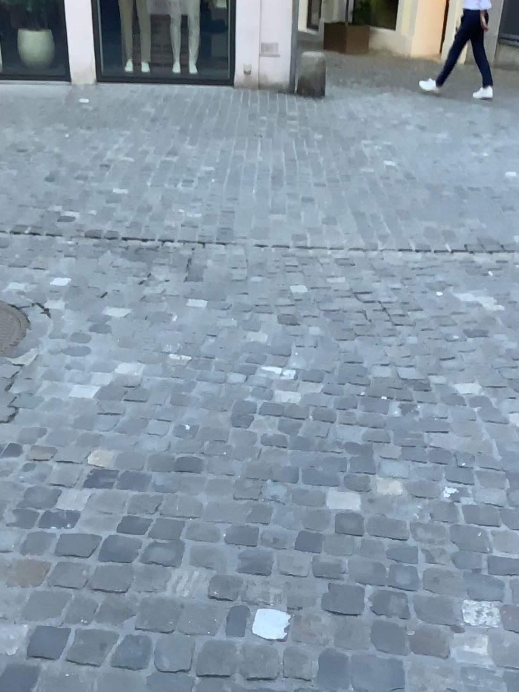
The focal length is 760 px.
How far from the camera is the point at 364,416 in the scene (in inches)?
102

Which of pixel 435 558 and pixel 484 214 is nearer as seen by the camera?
pixel 435 558

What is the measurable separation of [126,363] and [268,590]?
4.27ft

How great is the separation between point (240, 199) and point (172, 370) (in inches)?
96.2

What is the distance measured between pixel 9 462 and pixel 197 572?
745mm

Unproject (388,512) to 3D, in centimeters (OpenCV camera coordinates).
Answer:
(36, 47, 211)

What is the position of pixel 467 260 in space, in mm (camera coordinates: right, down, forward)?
(1119, -462, 4108)

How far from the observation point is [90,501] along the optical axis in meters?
2.10

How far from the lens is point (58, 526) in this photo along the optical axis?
1998 millimetres

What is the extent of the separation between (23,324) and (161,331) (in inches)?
23.1

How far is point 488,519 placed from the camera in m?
2.09

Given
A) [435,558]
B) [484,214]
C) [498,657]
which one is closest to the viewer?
[498,657]

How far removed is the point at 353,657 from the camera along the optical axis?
5.31 feet

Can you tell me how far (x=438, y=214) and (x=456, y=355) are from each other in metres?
2.01

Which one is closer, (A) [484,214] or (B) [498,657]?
(B) [498,657]

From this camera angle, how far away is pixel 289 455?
2356 mm

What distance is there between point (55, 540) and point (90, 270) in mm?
2057

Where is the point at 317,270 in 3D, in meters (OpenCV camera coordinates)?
(0.30, -0.38, 3.89)

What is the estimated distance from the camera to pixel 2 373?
9.11 ft

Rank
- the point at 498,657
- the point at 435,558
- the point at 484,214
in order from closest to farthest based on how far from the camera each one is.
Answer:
1. the point at 498,657
2. the point at 435,558
3. the point at 484,214

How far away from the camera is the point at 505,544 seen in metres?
1.99

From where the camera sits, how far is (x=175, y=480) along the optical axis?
221 centimetres
